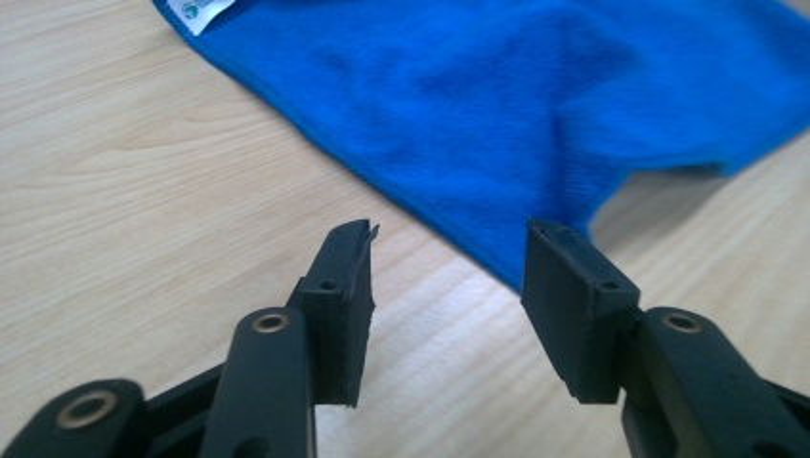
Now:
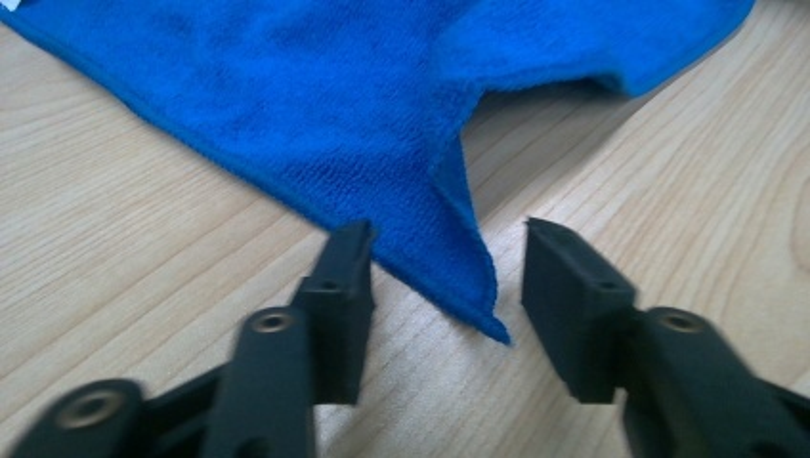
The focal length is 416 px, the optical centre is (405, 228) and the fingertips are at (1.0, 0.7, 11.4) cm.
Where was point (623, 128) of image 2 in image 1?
[714, 200]
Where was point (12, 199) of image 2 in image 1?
[210, 198]
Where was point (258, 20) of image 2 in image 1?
[402, 66]
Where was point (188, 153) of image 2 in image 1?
[349, 176]
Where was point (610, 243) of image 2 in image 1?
[705, 298]
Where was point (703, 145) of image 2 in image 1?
[783, 224]
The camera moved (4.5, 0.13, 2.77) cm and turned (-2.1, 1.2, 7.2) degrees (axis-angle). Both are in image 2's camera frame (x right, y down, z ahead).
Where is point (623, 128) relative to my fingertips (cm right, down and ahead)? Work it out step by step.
In image 1: (714, 200)
Lens distortion: small
Without the rotation = (714, 200) rotated by (2.1, -1.2, -7.2) degrees = (695, 148)
Disparity in x = 695 − 623 = 72 px
Pixels from centre = 695 − 405 = 290 px
Depth = (focal length × move right − pixels from centre × move ahead) / disparity = (416 × 4.5 − 290 × 2.77) / 72 = (1872 − 803.3) / 72 = 1068.7 / 72 = 14.8 cm
Right of the camera = (x − centre x) × depth / focal length = (623 − 405) × 14.8 / 416 = 7.8 cm
Down from the camera = (y − centre y) × depth / focal length = (128 − 228) × 14.8 / 416 = -3.6 cm
Offset = (right, down, depth) − fingertips = (7.8, -3.6, 14.8) − (1.0, 0.7, 11.4) = (6.8, -4.3, 3.4) cm
If I closed now, would that point be between the fingertips? no
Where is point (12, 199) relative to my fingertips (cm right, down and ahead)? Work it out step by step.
In image 1: (210, 198)
Lens distortion: small
Without the rotation = (210, 198) rotated by (2.1, -1.2, -7.2) degrees = (196, 208)
Disparity in x = 196 − 12 = 184 px
Pixels from centre = 196 − 405 = -209 px
Depth = (focal length × move right − pixels from centre × move ahead) / disparity = (416 × 4.5 − (-209) × 2.77) / 184 = (1872 − (-578.93)) / 184 = 2450.93 / 184 = 13.3 cm
Right of the camera ≈ -12.7 cm
Down from the camera ≈ -1.0 cm
Offset = (right, down, depth) − fingertips = (-12.7, -1.0, 13.3) − (1.0, 0.7, 11.4) = (-13.7, -1.7, 1.9) cm
If I closed now, would that point be between the fingertips? no
